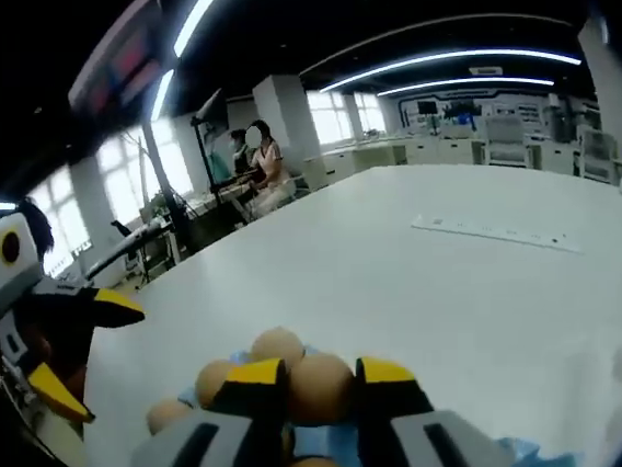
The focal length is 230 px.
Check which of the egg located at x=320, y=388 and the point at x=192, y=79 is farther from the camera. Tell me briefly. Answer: the point at x=192, y=79
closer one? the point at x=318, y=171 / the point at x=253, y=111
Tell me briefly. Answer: The closer one is the point at x=318, y=171.
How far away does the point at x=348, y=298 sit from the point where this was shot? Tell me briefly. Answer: Roughly 0.23 m.
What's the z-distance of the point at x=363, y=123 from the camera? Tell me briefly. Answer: Roughly 5.75 m.
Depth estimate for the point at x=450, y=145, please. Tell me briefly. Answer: 1.92 m from the camera.
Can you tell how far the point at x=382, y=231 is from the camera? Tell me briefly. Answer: 0.36 m.
